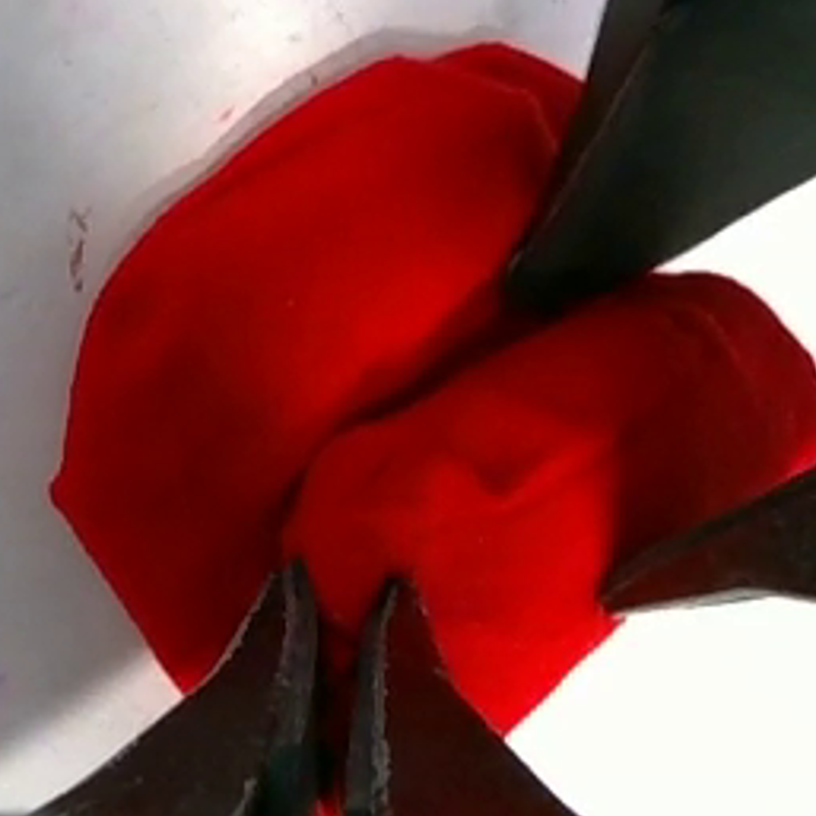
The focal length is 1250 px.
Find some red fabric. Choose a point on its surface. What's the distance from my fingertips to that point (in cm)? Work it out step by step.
Where the fingertips would meet: at (355, 600), depth ≈ 14.9 cm
Red fabric: at (306, 382), depth ≈ 14.0 cm
Ahead = object depth - fingertip depth = 14.0 - 14.9 = -0.9 cm
Right of the fingertips ≈ -0.5 cm
Down from the fingertips ≈ -2.6 cm
Distance = √(ahead² + right² + down²) = √((-0.9)² + (-0.5)² + (-2.6)²) = 2.8 cm
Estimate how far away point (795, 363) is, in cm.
16.2
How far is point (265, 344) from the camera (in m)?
0.139
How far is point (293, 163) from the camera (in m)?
0.143
